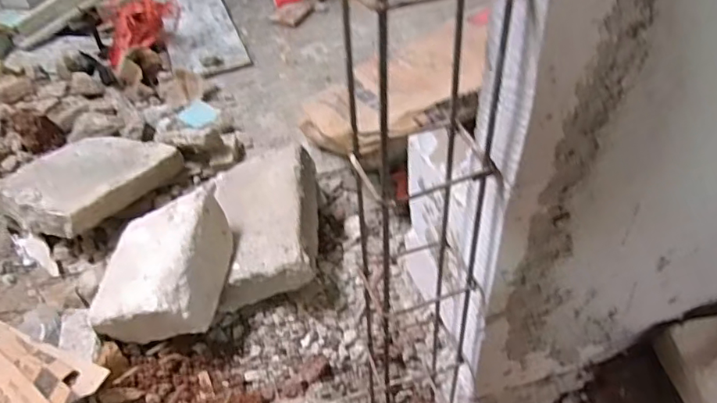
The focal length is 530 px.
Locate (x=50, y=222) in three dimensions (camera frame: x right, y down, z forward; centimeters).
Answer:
(-58.9, 4.1, 101.6)

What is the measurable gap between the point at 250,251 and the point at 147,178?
0.353 meters

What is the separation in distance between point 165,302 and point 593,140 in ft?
2.047

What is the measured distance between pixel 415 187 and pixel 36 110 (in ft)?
3.502

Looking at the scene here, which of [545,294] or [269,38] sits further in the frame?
[269,38]

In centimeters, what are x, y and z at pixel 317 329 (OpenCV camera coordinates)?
(-7.0, 21.8, 90.2)

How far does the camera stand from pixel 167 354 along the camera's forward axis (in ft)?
2.829

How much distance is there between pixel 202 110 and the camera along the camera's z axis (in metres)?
1.348

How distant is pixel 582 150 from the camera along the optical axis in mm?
448

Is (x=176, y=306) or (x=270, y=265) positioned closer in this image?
(x=176, y=306)

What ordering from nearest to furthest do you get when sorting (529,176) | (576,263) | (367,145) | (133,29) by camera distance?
(529,176) → (576,263) → (367,145) → (133,29)

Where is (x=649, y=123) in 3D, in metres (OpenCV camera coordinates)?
(0.240, -0.065, 0.437)

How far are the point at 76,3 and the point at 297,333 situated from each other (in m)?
1.493

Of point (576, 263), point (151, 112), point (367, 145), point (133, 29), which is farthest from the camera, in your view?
point (133, 29)

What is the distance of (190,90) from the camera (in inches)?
55.12

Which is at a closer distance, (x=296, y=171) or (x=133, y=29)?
(x=296, y=171)

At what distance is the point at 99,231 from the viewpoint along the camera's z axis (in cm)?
110.9

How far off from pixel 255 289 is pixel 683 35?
70.5 centimetres

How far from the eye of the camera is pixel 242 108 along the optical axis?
137.0 centimetres

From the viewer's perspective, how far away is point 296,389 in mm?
810

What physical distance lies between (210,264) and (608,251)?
59.1cm

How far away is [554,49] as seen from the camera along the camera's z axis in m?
0.379

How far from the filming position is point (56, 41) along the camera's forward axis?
1754 mm
